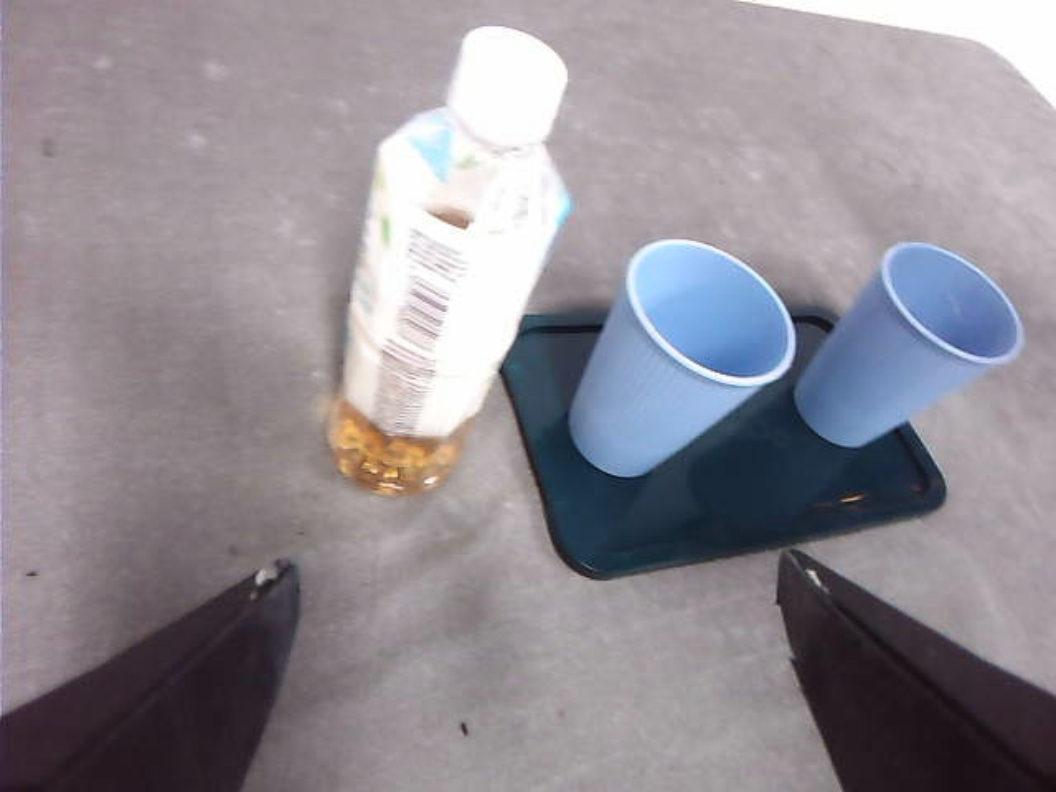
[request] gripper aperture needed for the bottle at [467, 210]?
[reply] About 59 millimetres, judging by the image.
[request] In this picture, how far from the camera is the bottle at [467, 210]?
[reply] Somewhere near 233 millimetres.
